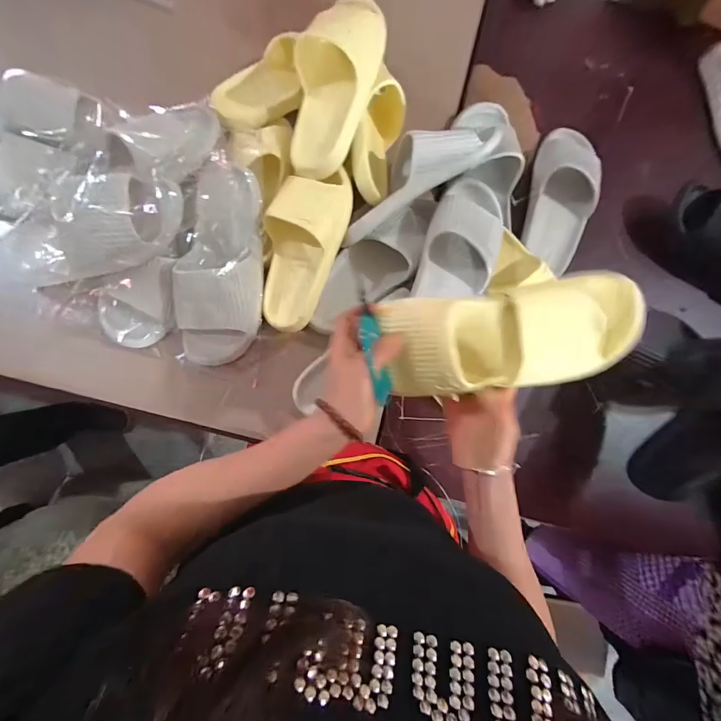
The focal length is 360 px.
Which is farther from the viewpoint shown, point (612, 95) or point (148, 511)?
point (612, 95)

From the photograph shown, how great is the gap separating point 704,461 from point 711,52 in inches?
29.63

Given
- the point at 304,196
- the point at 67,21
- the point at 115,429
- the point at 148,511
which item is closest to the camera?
the point at 148,511

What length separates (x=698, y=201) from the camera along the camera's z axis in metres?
0.590

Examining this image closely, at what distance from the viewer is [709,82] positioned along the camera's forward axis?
0.672 meters

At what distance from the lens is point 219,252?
0.498 meters

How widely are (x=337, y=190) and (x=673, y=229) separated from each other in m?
0.568

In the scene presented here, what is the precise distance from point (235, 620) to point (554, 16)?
3.403ft

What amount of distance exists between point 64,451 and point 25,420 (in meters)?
0.239

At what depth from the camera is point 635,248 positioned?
25.63 inches

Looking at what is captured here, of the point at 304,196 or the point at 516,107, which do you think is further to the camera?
the point at 516,107

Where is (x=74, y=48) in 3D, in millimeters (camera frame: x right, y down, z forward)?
(-583, -635, 739)

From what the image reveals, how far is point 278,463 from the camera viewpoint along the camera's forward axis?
1.040ft

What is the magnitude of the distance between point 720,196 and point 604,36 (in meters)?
0.403

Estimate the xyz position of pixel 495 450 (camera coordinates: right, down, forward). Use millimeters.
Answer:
(137, 91, 369)

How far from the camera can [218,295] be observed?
1.634ft

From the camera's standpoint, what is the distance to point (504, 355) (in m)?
0.372

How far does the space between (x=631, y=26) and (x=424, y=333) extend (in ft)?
2.740

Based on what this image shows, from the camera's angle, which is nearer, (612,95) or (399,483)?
(399,483)

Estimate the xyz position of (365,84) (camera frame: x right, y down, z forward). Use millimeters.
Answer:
(6, -367, 484)

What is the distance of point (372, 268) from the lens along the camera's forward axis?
0.578 meters

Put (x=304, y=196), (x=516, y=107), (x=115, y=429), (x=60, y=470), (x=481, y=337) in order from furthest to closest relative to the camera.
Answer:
(x=115, y=429)
(x=60, y=470)
(x=516, y=107)
(x=304, y=196)
(x=481, y=337)

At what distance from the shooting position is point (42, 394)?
1.266 m
